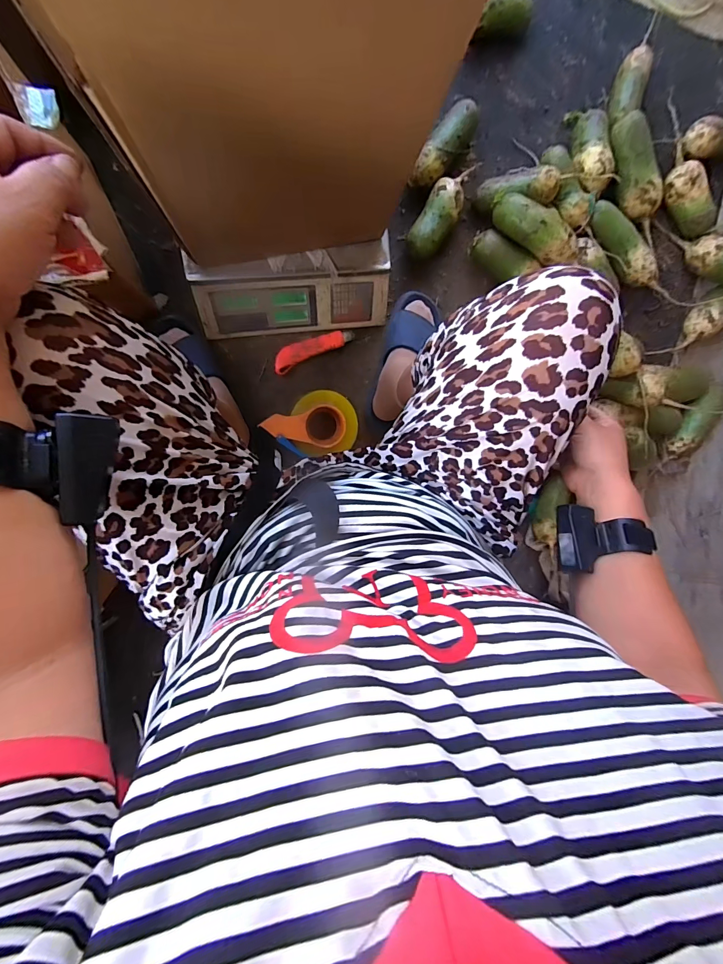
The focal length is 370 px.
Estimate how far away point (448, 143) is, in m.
0.64
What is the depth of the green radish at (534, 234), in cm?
66.5
